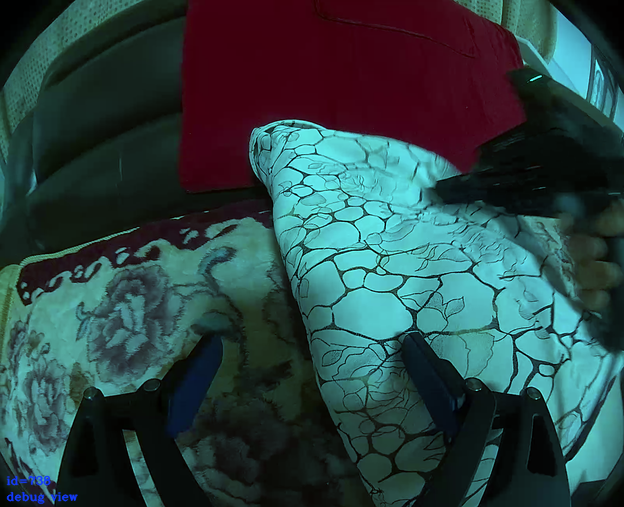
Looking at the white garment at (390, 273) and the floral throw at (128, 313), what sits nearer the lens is the white garment.
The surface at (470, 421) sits 47 millimeters from the camera.
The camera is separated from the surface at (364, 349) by 108 millimeters.
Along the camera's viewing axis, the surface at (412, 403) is 88 millimeters out.
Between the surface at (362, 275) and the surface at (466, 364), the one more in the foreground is the surface at (466, 364).
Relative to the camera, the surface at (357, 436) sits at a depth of 92 millimeters.
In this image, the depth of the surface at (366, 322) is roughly 114 millimeters.
